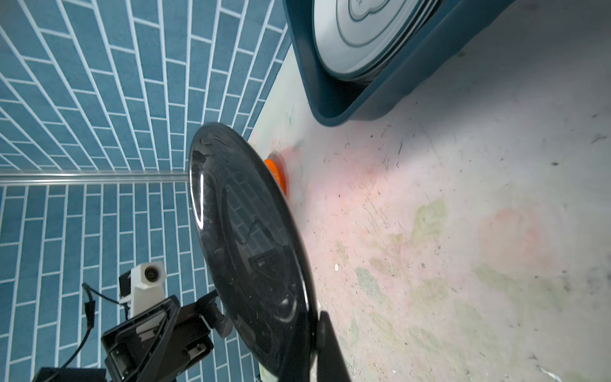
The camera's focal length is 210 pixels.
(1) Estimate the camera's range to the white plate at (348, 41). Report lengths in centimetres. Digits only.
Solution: 23.8
